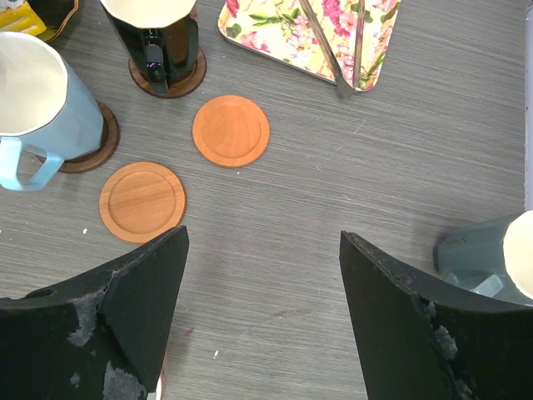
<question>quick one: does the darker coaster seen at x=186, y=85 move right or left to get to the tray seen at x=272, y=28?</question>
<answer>right</answer>
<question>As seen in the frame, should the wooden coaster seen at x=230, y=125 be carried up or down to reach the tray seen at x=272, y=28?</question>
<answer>up</answer>
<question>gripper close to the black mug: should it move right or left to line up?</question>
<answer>left</answer>
